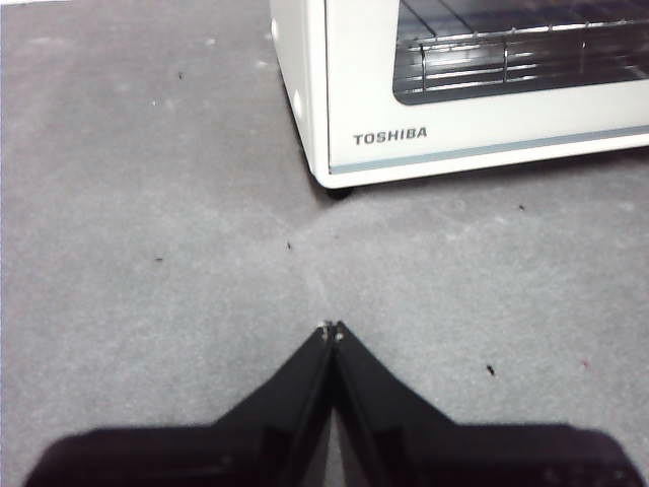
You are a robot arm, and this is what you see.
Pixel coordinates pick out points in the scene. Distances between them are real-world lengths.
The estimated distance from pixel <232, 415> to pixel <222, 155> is 0.269 meters.
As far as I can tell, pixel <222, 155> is 0.328 meters from the camera.
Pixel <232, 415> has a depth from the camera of 0.083 meters.
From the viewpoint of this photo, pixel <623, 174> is 0.305 meters away.
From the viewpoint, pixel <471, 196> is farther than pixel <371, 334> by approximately 0.072 meters.
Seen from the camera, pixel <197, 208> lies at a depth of 0.287 meters.
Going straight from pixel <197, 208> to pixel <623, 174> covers 0.278 meters.
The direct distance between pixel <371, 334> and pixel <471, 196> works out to 0.124 meters.
